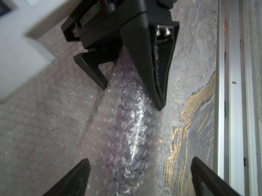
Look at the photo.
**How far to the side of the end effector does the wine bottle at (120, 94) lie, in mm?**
Left: 19 mm.

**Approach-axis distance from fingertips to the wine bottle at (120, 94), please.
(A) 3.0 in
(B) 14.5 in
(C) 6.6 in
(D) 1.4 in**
(D) 1.4 in

